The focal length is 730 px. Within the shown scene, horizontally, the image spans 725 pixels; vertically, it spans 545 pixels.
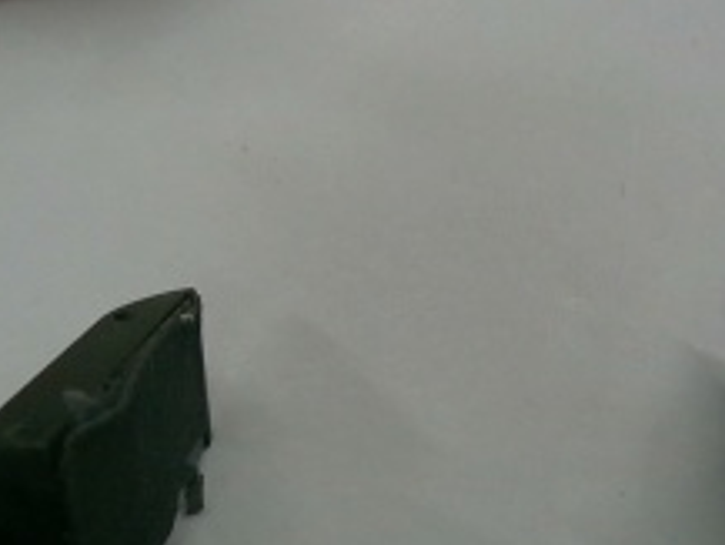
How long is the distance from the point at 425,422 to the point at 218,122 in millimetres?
70

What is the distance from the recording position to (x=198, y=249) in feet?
0.42

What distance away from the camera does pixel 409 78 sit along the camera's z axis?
14.3 centimetres

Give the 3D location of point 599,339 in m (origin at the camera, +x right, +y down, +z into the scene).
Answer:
(0.039, 0.011, 0.115)

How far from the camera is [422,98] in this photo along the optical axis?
140mm

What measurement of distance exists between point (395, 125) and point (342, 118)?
1.0 centimetres

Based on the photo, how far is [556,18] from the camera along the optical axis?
0.490ft

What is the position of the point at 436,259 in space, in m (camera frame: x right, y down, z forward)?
(0.013, -0.002, 0.123)

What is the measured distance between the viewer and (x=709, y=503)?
0.332 feet

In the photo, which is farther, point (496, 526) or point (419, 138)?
point (419, 138)

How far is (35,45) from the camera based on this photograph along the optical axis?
5.95 inches

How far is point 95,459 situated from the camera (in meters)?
0.07

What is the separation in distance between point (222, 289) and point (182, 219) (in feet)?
0.05

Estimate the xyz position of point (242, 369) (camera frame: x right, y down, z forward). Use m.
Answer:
(-0.019, 0.015, 0.116)

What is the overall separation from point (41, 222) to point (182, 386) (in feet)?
0.20

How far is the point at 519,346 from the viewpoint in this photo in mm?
115

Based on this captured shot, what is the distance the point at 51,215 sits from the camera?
0.431 feet

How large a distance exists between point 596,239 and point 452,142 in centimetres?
3.2

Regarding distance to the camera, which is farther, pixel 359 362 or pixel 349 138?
pixel 349 138

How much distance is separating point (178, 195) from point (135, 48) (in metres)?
0.04

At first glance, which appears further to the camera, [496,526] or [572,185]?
[572,185]
